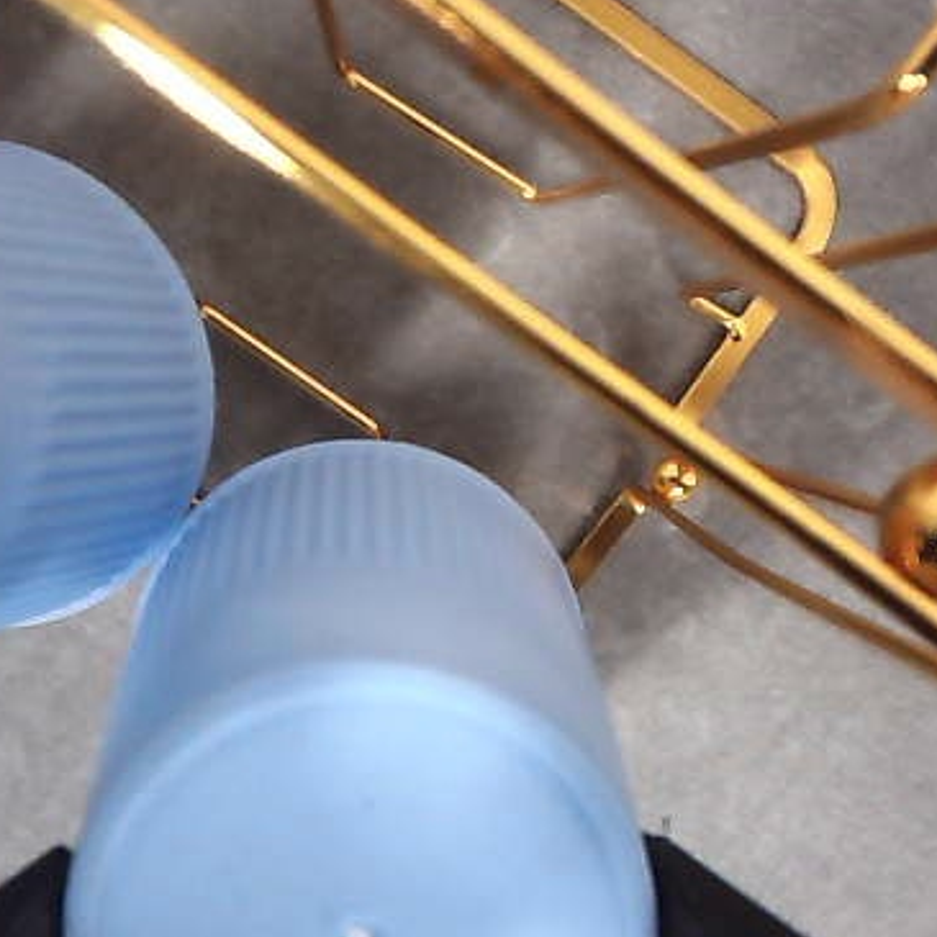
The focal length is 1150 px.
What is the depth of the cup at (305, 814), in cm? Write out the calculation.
Physical size ~ 5.2 cm
Edges: (104, 762), (650, 904)
Size in pixels = sqrt((650 - 104)**2 + (904 - 762)**2) = 564 px
Distance = focal length * physical size / size in pixels = 1150 * 5.2 / 564 = 10.6 cm
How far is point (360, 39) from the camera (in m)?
0.225
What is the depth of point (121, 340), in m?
0.155
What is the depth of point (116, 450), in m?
0.154
